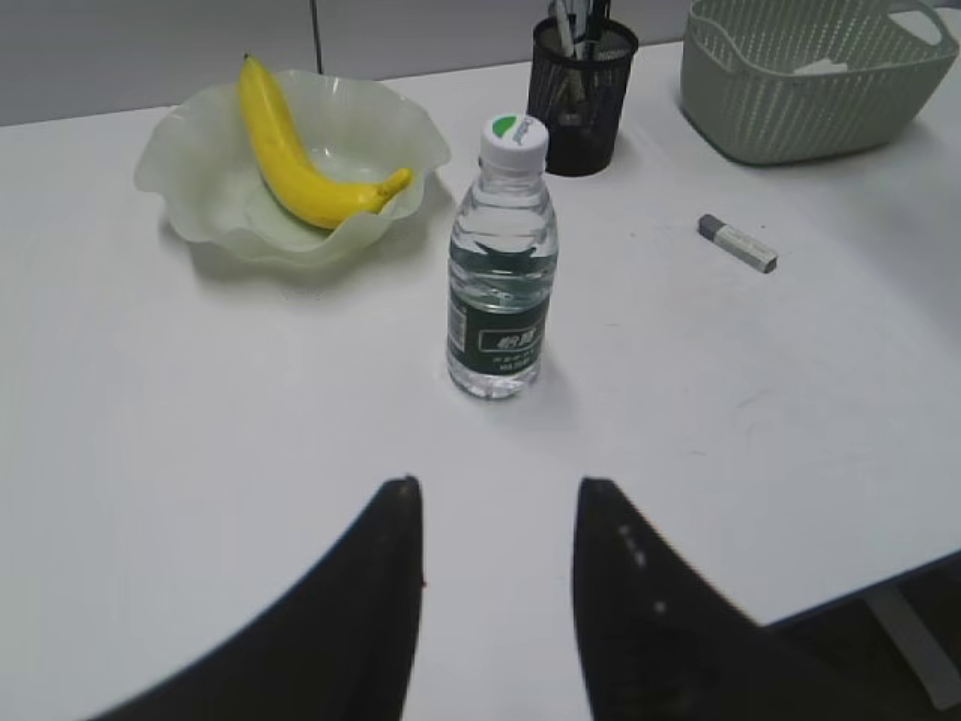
(1) What's the along-axis gap between the gripper tips and the bottle located at <503, 269> in centimetres? Number only.
Solution: 26.0
